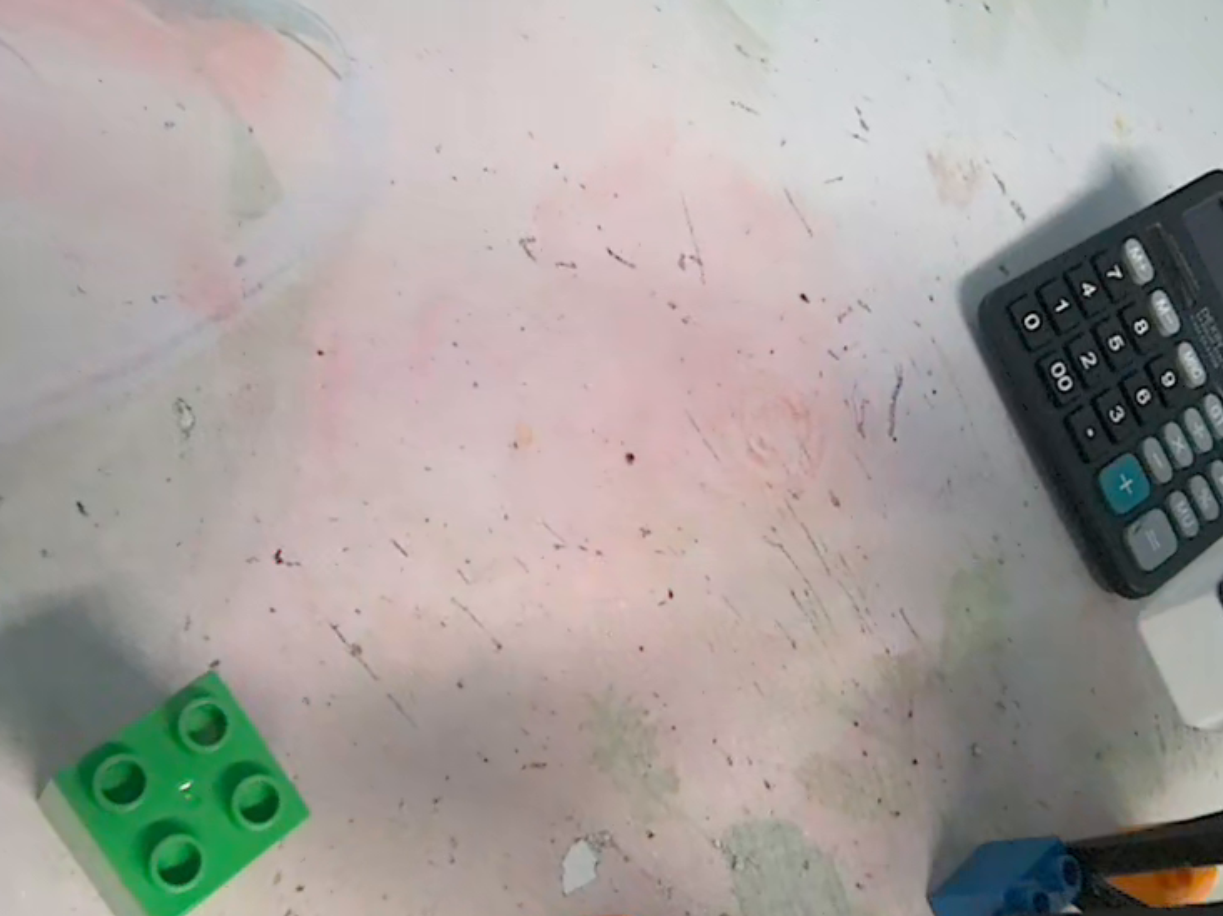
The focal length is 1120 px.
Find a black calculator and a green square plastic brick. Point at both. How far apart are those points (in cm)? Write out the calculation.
Black calculator: at (1152, 349), depth ≈ 43.3 cm
Green square plastic brick: at (172, 801), depth ≈ 19.8 cm
Offset across the image ≈ 29.4 cm
Depth offset = 43.3 - 19.8 = 23.5 cm
Distance = sqrt(offset across the image^2 + depth offset^2) = sqrt(29.4^2 + 23.5^2) = 37.6 cm
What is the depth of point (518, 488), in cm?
29.6
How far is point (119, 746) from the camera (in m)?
0.196
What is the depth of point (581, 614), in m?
0.296
